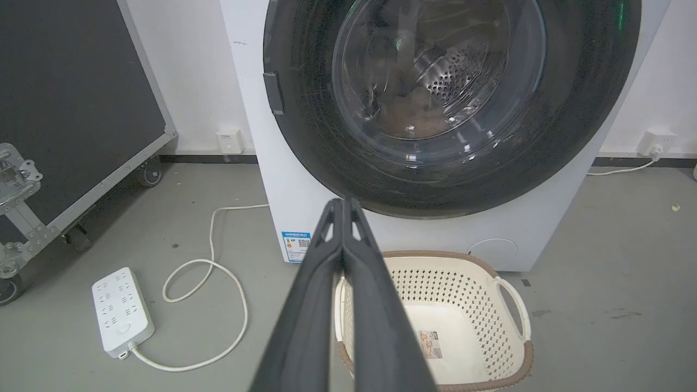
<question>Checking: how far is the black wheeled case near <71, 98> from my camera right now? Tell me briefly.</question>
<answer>That's 693 mm.</answer>
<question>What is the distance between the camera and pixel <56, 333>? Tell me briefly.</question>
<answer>Depth: 590 mm.</answer>
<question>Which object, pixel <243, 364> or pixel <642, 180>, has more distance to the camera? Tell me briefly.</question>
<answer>Pixel <642, 180> is farther.</answer>
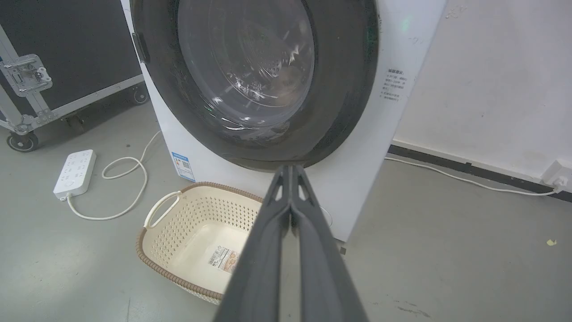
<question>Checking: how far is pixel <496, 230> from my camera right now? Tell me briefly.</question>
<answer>That's 684 mm.</answer>
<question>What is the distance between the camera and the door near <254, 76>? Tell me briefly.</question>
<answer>Depth: 469 mm.</answer>
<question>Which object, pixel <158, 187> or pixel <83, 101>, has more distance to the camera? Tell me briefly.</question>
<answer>Pixel <83, 101> is farther.</answer>
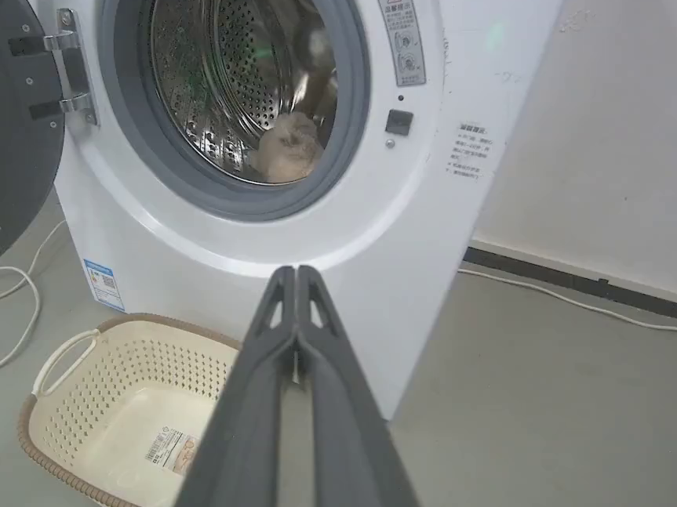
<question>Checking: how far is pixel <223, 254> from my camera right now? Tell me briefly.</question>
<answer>That's 550 mm.</answer>
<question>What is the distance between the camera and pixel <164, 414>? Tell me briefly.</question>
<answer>Depth: 591 mm.</answer>
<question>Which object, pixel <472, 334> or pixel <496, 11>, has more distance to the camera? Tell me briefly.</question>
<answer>Pixel <472, 334> is farther.</answer>
